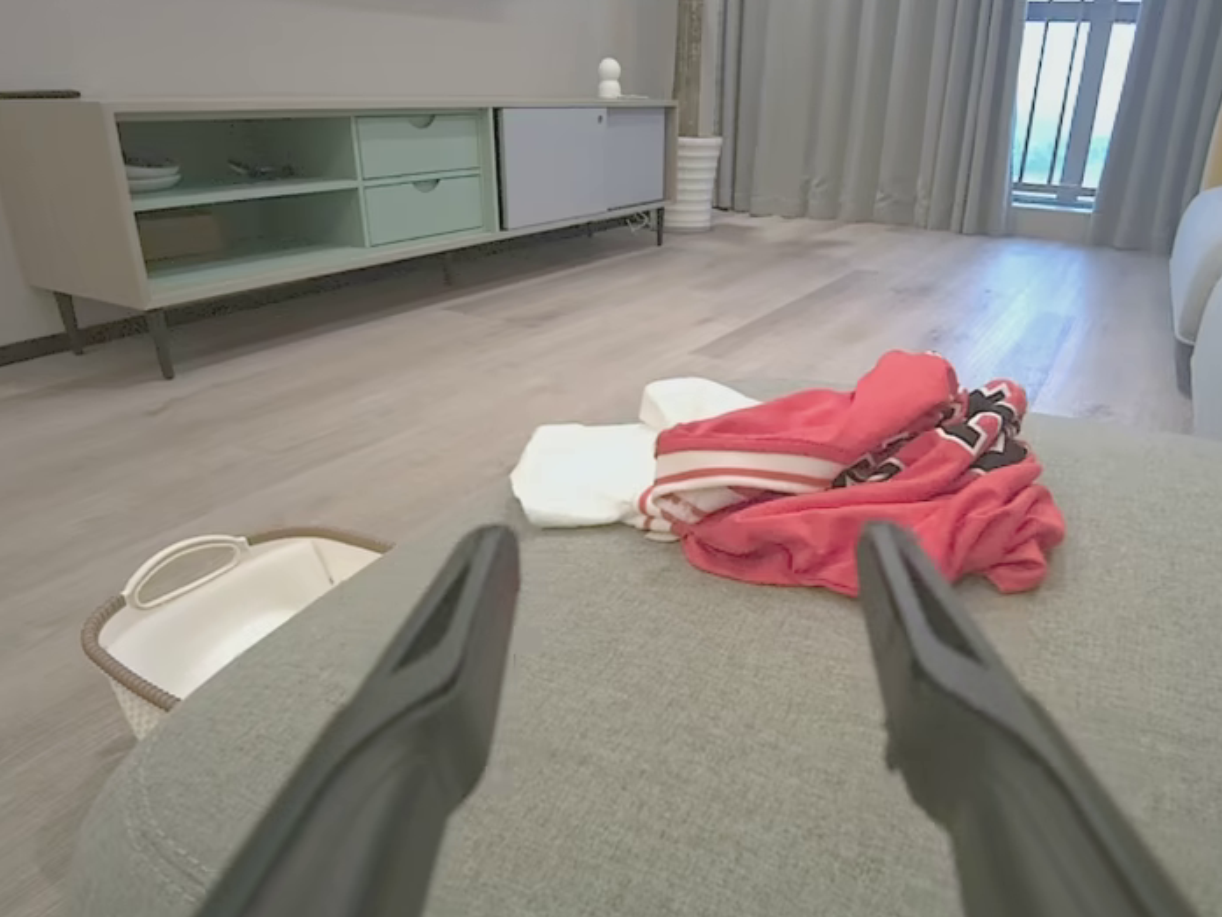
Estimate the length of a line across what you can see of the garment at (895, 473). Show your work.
Physical size ≈ 15.9 cm
Edges: (653, 481), (1041, 469)
Size in the image = √((1041 − 653)² + (481 − 469)²) = 388 px
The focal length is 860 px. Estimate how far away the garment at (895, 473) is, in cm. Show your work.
Depth = focal length × physical size / size in the image = 860 × 15.9 / 388 = 35.2 cm
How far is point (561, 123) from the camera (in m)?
2.478
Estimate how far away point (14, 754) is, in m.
0.745
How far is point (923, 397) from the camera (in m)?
0.365
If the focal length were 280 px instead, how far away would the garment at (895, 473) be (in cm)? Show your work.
Depth = focal length × physical size / size in the image = 280 × 15.9 / 388 = 11.5 cm
